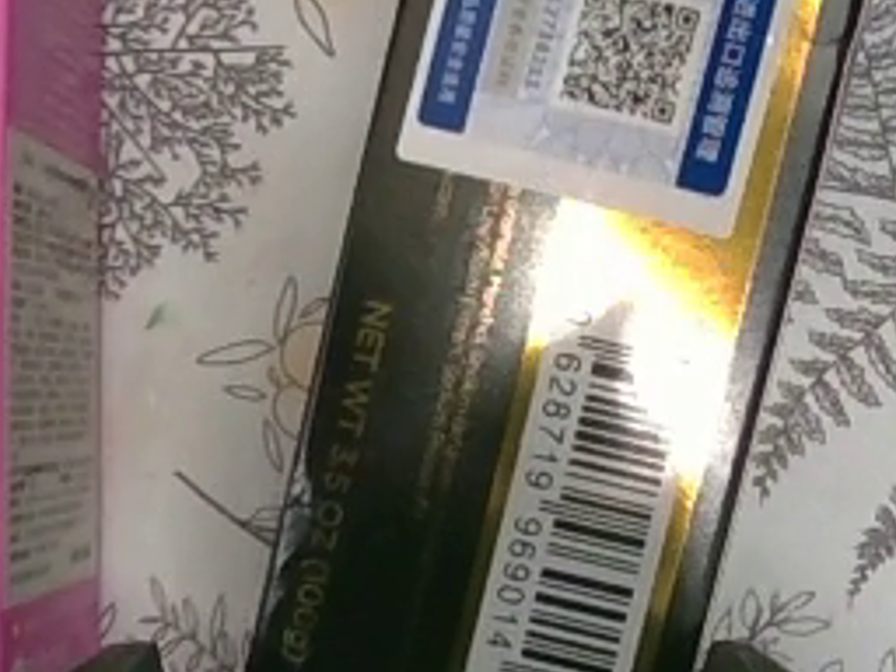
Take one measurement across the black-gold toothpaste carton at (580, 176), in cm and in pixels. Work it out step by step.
Physical size ≈ 4.5 cm
Edges: (375, 123), (799, 233)
Size in the image = √((799 − 375)² + (233 − 123)²) = 438 px
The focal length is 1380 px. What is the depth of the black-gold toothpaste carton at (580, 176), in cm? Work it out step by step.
Depth = focal length × physical size ÷ size in the image = 1380 × 4.5 ÷ 438 = 14.2 cm
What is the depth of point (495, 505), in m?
0.145
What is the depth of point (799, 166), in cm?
14.0
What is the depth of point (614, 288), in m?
0.142
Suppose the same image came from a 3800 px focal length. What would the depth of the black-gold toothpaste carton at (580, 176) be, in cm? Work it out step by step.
Depth = focal length × physical size ÷ size in the image = 3800 × 4.5 ÷ 438 = 39.0 cm
